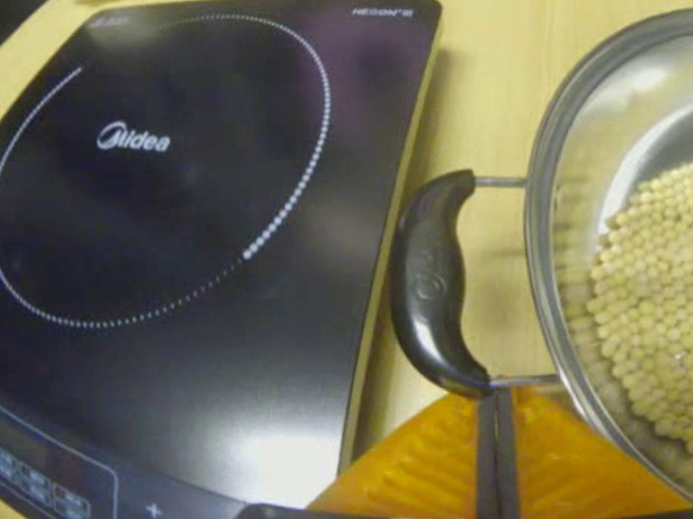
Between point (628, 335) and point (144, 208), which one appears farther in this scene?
point (144, 208)

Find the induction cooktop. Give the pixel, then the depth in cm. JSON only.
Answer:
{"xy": [168, 224], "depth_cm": 20.0}

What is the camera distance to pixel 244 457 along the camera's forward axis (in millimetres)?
154

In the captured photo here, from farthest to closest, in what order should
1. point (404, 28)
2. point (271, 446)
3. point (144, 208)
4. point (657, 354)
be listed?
point (404, 28)
point (144, 208)
point (657, 354)
point (271, 446)

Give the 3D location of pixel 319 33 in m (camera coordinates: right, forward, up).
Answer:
(-0.020, 0.240, 0.131)

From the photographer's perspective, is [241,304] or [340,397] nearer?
[340,397]

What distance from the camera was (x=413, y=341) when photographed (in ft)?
0.442

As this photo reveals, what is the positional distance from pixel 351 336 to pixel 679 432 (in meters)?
0.136

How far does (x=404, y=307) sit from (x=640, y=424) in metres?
0.118

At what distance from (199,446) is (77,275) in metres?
0.096

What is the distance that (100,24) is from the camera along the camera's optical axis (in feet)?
0.969

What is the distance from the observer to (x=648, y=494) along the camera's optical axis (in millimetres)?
78

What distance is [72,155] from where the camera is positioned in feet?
0.763

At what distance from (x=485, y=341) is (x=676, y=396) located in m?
0.086

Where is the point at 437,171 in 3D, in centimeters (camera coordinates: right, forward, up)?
(4.6, 25.3, 5.2)

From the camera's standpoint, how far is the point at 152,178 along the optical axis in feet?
0.699

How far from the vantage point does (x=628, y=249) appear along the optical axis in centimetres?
19.6

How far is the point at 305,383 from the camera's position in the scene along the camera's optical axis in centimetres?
16.2
